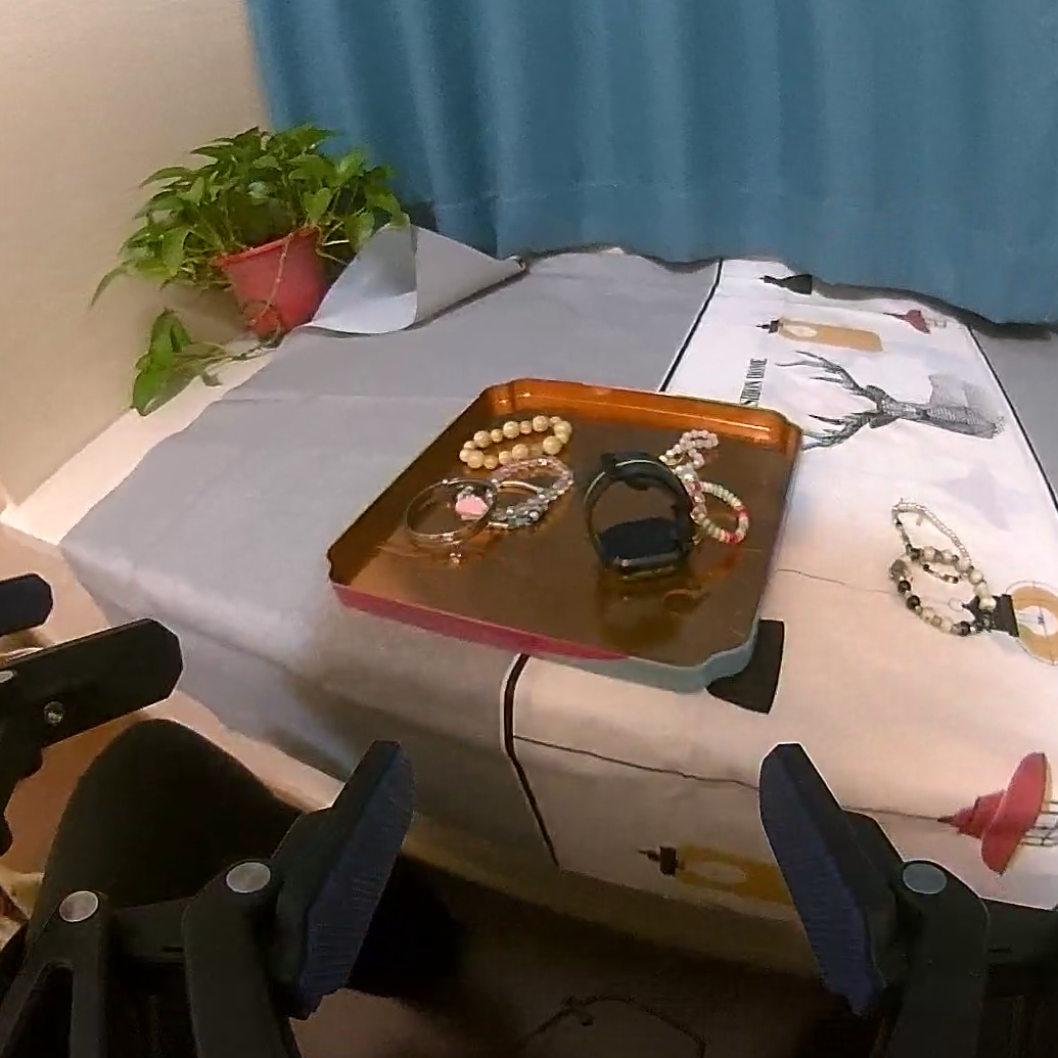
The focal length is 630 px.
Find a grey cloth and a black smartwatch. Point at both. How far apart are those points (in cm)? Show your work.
Grey cloth: pixel (214, 538), depth ≈ 42.1 cm
Black smartwatch: pixel (640, 547), depth ≈ 34.1 cm
Difference in the image plane ≈ 31.2 cm
Depth difference = 42.1 − 34.1 = 8.0 cm
Straight-line distance = √(difference in the image plane² + depth difference²) = √(31.2² + 8.0²) = 32.2 cm
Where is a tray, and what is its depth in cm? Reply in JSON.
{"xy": [532, 593], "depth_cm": 34.4}
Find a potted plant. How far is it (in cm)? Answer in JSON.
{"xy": [271, 215], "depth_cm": 63.6}
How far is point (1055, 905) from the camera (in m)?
0.24
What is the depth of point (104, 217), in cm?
52.9
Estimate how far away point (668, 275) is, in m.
0.74
